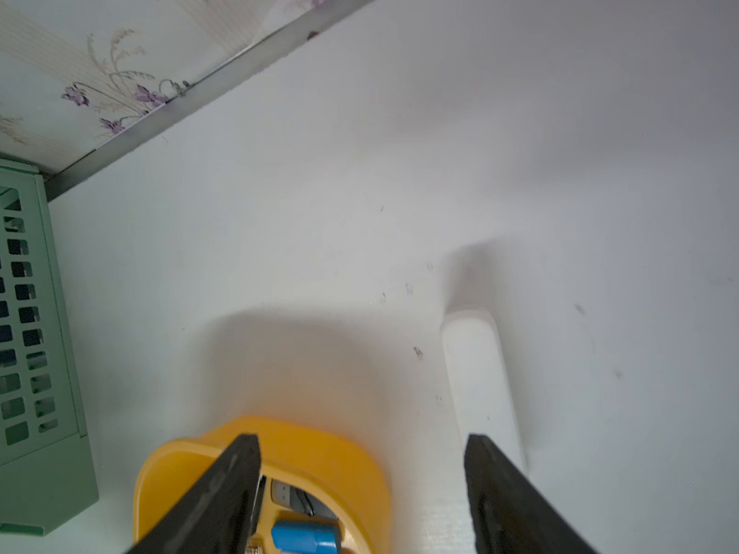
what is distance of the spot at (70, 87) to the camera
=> 9.3 in
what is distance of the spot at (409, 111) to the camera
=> 7.7 in
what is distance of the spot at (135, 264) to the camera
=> 10.6 in
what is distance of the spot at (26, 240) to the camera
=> 11.1 in
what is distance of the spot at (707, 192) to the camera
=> 6.1 in
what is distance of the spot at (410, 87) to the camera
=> 7.6 in
